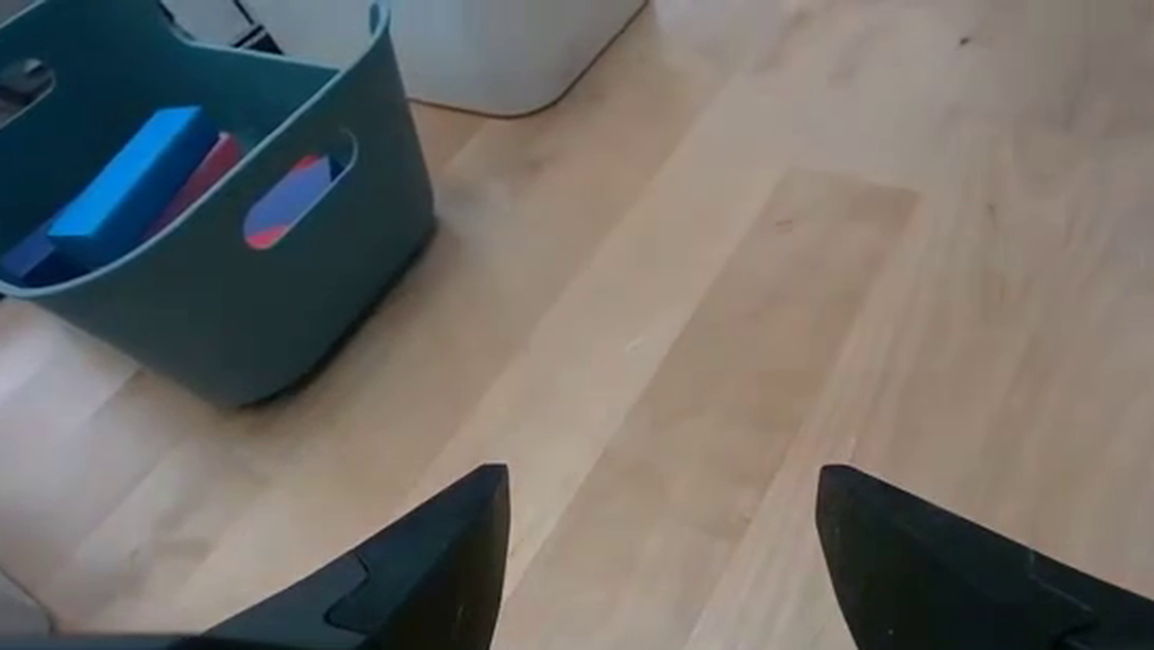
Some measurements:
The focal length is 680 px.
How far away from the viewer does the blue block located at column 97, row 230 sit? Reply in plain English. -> The blue block located at column 97, row 230 is at a depth of 0.242 m.
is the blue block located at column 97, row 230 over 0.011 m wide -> Yes.
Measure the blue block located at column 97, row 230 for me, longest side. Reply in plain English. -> The overall length of the blue block located at column 97, row 230 works out to 0.077 m.
